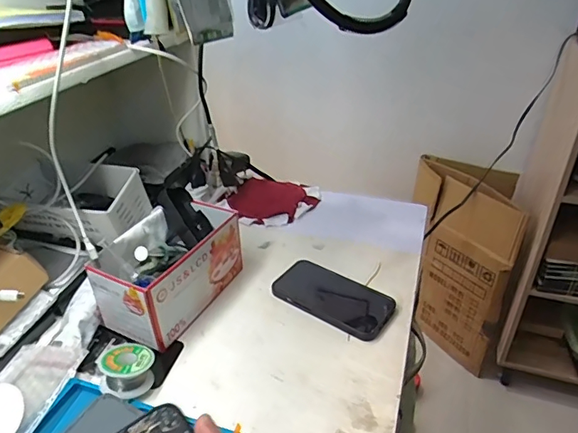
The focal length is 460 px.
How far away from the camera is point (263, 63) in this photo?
1.362 m

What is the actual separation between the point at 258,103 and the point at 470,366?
1.074 m

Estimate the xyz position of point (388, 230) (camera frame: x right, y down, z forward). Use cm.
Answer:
(15.8, 2.2, 74.1)

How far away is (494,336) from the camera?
51.36 inches

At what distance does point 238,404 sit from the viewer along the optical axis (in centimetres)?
47.2

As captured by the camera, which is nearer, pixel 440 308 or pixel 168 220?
pixel 168 220

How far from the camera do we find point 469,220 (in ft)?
3.970

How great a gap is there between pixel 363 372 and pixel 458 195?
0.902m

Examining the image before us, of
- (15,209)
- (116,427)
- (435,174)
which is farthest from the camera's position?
(435,174)

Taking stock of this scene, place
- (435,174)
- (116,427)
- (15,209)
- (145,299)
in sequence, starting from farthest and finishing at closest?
(435,174) > (15,209) > (145,299) > (116,427)

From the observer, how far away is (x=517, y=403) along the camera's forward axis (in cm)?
131.4

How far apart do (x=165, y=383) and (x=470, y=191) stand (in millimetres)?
966

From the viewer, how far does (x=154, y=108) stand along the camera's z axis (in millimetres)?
872

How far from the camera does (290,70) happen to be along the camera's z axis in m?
1.333

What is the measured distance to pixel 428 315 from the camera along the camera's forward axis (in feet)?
4.792

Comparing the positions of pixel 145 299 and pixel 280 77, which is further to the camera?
pixel 280 77

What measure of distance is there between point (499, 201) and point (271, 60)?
0.722 metres

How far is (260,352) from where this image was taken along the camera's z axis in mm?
528

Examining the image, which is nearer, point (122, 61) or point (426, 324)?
point (122, 61)

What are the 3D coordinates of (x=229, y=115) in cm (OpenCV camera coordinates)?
(-22.1, -37.5, 173.0)

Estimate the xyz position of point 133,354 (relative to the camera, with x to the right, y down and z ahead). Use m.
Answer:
(-0.165, 0.146, 0.493)

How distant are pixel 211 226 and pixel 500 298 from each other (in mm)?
923

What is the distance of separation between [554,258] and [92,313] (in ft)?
3.288
